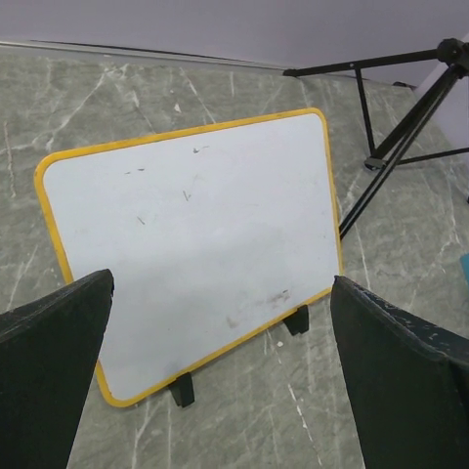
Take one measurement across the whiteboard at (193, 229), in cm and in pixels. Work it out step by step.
Actual size ≈ 21.0 cm
Endpoints: (176, 132), (217, 356)
Size in the image = √((217 − 176)² + (356 − 132)²) = 228 px
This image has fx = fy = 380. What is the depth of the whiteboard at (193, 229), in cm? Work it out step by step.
Distance = focal length × actual size / size in the image = 380 × 21.0 / 228 = 35.0 cm
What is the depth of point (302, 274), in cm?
42.6
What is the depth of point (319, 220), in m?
0.43
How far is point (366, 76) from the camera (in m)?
0.83
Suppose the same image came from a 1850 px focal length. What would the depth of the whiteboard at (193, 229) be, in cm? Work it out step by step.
Distance = focal length × actual size / size in the image = 1850 × 21.0 / 228 = 170.4 cm
